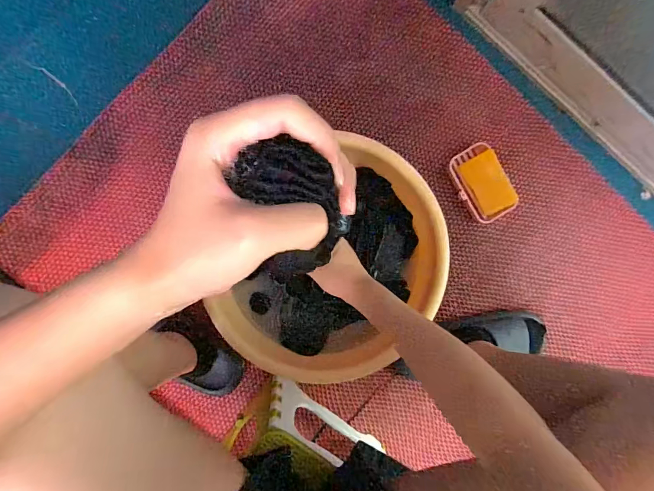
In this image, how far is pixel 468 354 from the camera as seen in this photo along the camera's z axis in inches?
14.17

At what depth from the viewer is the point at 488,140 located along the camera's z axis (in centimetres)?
69.3

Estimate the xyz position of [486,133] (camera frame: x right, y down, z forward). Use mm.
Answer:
(290, -203, 691)

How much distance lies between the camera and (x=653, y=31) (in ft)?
1.703

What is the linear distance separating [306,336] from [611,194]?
0.584 meters

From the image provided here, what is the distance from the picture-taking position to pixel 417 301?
1.931ft

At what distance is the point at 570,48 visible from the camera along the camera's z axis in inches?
23.38

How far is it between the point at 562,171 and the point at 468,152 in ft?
0.543

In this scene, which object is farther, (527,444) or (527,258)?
(527,258)

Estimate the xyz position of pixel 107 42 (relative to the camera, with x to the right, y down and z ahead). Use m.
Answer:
(-0.338, -0.312, 0.587)

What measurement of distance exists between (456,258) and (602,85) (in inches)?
14.20

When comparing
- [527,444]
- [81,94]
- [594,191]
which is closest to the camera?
[527,444]

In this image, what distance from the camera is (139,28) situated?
2.008 ft

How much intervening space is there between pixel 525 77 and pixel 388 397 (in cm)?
60.6

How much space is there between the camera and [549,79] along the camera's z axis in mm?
651

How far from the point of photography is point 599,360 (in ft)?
2.282

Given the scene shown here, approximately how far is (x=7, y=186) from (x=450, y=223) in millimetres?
702

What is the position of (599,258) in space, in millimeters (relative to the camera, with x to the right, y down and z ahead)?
(490, 23, 686)

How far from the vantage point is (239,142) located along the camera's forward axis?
0.165 m

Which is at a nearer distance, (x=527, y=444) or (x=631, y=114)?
(x=527, y=444)

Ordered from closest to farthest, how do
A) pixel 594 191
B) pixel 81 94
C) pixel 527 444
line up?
pixel 527 444
pixel 81 94
pixel 594 191

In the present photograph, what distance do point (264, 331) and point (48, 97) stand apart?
18.43 inches

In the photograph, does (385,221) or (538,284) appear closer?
(385,221)
